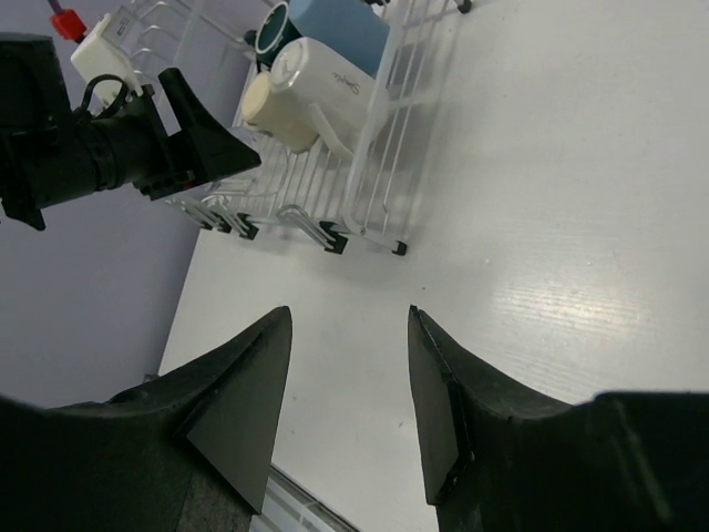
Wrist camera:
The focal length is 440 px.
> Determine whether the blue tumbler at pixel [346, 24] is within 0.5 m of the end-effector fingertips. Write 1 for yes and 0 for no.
1
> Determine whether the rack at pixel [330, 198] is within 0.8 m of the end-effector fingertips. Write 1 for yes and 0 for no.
1
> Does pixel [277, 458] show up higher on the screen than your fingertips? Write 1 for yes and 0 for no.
0
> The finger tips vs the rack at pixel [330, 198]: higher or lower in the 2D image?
lower
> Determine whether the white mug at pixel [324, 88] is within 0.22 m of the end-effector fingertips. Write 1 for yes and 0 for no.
0
